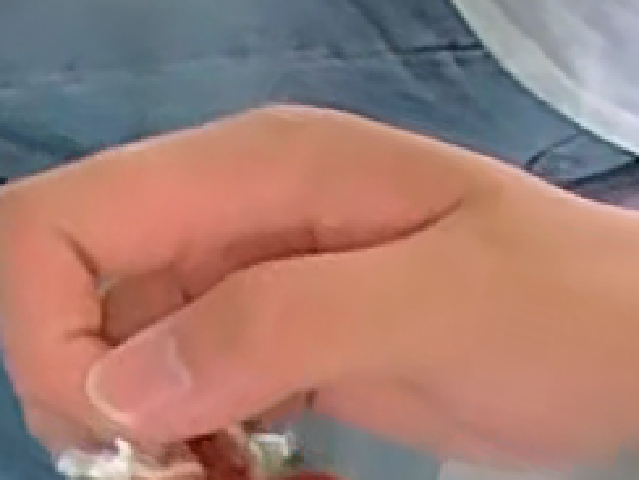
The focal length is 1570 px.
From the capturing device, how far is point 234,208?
25.4 centimetres

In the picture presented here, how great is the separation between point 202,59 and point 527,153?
19.6 centimetres

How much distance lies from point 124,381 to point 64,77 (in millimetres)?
615

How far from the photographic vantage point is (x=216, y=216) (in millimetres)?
254

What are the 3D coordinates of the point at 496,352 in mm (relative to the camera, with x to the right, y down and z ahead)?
(27, 17, 246)

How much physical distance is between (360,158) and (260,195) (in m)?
0.02

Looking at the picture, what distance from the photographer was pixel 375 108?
0.86m

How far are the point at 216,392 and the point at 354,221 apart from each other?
0.04 m

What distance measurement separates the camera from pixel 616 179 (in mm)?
935

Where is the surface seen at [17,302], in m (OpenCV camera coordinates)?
(-0.047, 0.010, 0.243)

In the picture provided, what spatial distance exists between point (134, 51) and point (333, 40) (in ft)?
0.36

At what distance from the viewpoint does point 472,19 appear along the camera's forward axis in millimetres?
841

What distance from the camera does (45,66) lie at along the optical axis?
835 mm

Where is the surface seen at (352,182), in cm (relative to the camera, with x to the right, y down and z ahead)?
(0.5, -0.9, 25.7)

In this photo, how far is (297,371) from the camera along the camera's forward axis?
23.8 cm

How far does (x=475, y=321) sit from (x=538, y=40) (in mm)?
622

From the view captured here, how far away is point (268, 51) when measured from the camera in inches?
33.58

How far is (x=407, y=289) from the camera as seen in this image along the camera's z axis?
0.794ft
